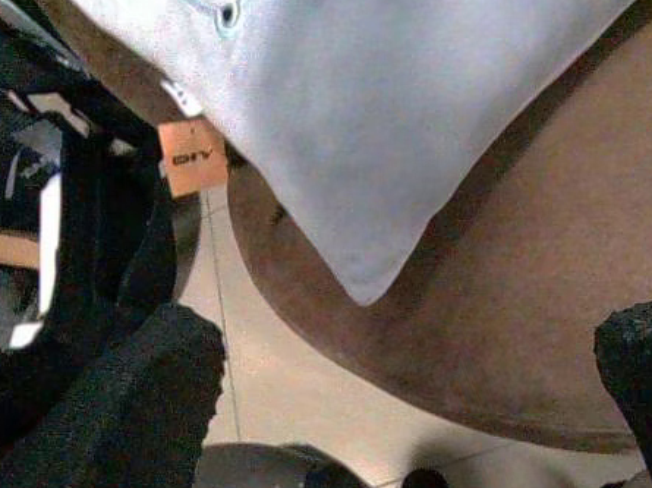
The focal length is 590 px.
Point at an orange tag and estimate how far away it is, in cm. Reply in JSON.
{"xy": [194, 159], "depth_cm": 40.9}
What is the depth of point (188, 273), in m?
1.071
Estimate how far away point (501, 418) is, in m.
0.401
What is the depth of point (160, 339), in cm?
8.9
